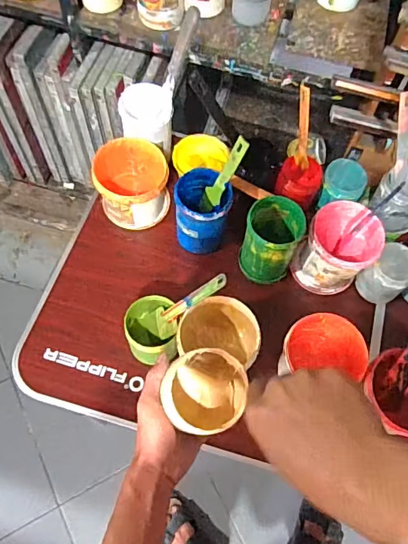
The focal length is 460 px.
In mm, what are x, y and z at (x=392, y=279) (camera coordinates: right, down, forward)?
(334, 14, 790)

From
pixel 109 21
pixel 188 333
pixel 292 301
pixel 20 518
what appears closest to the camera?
pixel 188 333

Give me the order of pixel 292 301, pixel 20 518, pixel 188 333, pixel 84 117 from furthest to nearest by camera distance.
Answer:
pixel 20 518 > pixel 84 117 > pixel 292 301 > pixel 188 333

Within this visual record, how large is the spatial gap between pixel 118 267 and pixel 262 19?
26.76 inches

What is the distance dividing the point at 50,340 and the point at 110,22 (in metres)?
0.722

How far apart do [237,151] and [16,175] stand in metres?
1.142

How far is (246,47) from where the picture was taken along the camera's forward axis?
1.024 meters

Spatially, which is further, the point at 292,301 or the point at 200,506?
the point at 200,506

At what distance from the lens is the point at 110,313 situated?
2.726 ft

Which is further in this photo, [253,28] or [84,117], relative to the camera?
[84,117]

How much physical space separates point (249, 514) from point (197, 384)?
95.4 cm

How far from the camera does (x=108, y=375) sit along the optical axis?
31.19 inches

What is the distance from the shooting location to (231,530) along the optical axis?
1305 millimetres

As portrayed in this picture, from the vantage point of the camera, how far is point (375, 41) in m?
1.064

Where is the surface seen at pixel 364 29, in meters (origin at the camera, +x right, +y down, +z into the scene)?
(0.391, -0.591, 1.082)

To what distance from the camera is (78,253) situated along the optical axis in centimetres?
87.8

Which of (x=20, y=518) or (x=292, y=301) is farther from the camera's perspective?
(x=20, y=518)

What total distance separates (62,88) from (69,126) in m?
0.179

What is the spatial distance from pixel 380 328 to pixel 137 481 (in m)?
0.552

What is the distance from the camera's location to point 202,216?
0.766 m

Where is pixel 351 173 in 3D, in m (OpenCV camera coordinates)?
(0.292, -0.194, 0.881)

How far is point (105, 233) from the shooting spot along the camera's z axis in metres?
0.928

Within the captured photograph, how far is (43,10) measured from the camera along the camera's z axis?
1049mm
